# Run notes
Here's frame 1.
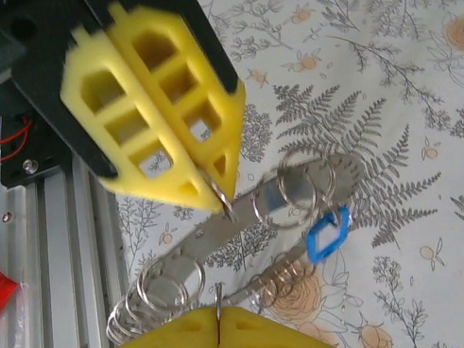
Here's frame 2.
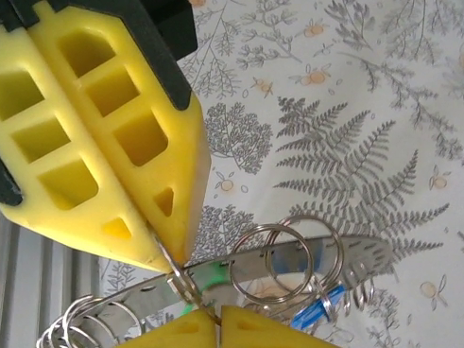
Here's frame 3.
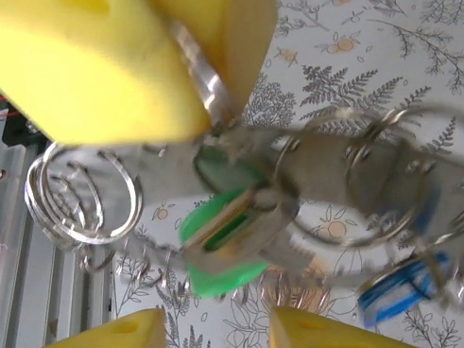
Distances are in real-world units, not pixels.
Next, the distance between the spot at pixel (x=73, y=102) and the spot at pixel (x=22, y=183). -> 0.287m
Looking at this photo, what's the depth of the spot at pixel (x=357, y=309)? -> 0.196m
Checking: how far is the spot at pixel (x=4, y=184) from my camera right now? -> 0.297m
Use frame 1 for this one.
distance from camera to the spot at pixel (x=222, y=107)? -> 0.109m
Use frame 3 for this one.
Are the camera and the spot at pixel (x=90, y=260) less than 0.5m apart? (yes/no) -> yes
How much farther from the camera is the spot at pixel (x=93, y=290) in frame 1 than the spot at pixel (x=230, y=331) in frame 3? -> 0.074m
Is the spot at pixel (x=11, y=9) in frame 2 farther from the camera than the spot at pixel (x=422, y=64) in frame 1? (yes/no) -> no
